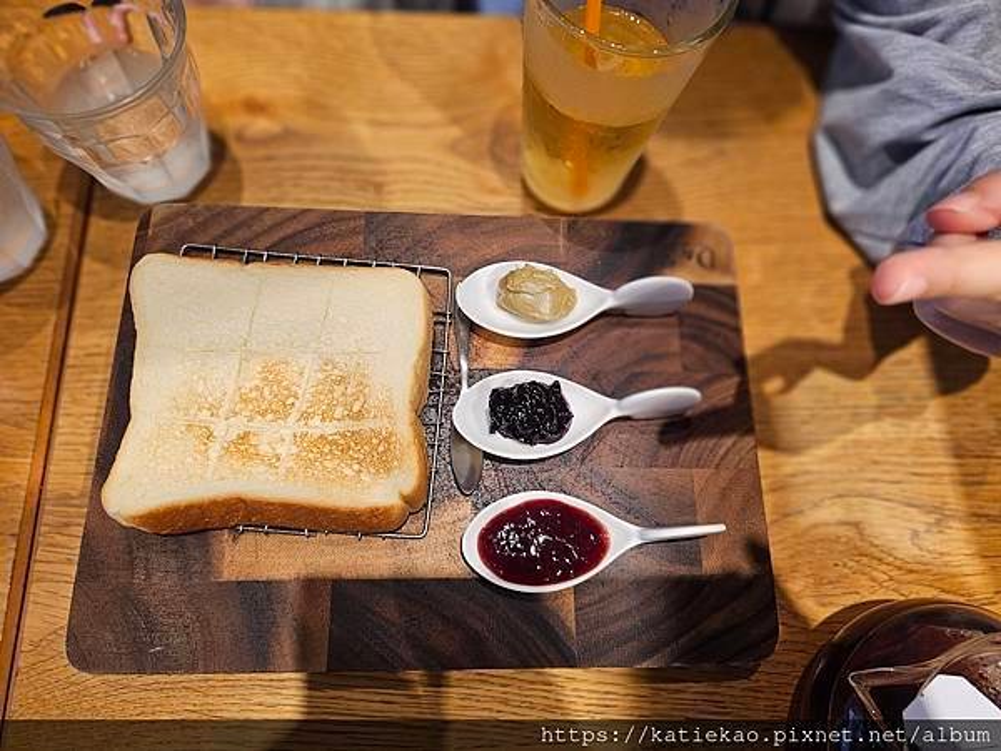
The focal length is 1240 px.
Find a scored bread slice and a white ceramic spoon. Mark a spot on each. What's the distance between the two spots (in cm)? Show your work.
Scored bread slice: pixel (272, 398), depth ≈ 52.9 cm
White ceramic spoon: pixel (609, 521), depth ≈ 52.7 cm
Difference across the image ≈ 15.3 cm
Depth difference = 52.9 - 52.7 = 0.2 cm
Total distance = √(difference across the image² + depth difference²) = √(15.3² + 0.2²) = 15.3 cm
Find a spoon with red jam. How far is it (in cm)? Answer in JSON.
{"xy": [556, 541], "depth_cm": 52.3}
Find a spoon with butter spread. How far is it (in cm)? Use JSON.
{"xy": [558, 299], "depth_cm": 55.2}
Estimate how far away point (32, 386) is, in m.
0.548
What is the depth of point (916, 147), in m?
0.573
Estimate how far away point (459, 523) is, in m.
0.531
